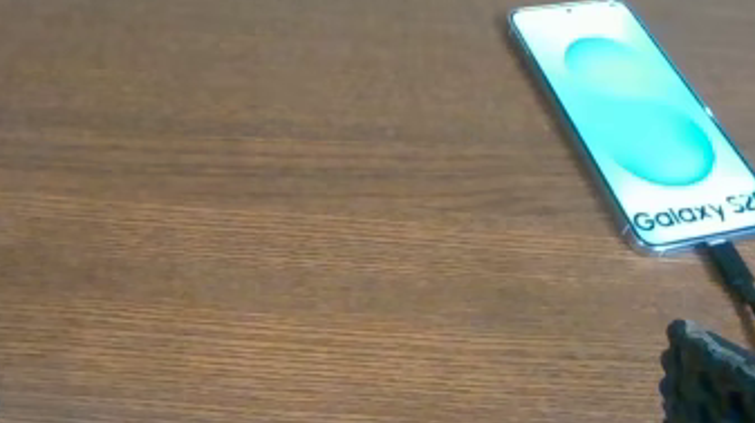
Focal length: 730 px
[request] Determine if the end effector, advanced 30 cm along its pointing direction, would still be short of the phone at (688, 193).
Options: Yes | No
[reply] No
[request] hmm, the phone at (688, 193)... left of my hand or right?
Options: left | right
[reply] right
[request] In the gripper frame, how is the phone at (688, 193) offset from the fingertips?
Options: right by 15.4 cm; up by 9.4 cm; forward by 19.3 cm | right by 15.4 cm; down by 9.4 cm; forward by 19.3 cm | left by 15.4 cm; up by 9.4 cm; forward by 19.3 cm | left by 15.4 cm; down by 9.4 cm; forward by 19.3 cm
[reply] right by 15.4 cm; down by 9.4 cm; forward by 19.3 cm
